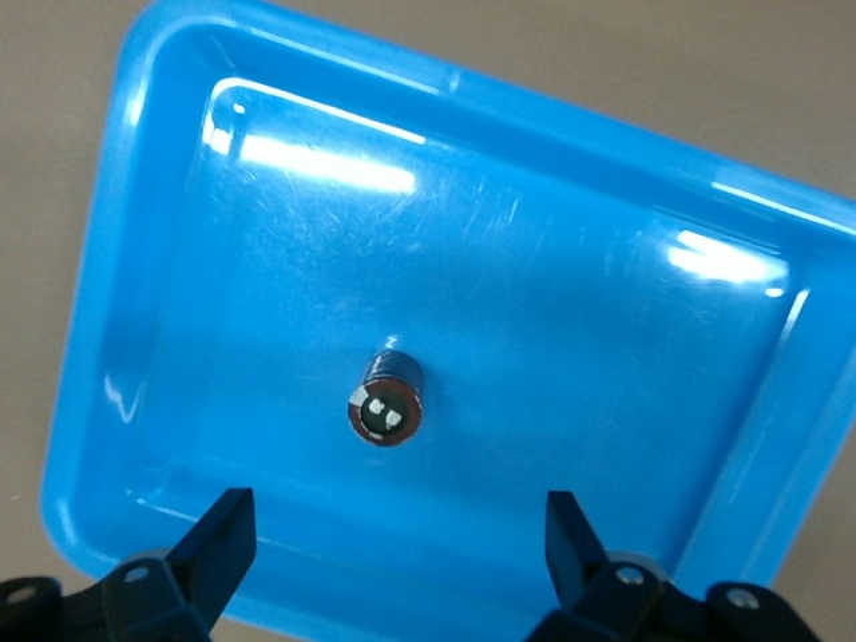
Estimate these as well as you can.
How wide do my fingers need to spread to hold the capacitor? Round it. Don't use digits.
one inch
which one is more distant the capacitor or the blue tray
the blue tray
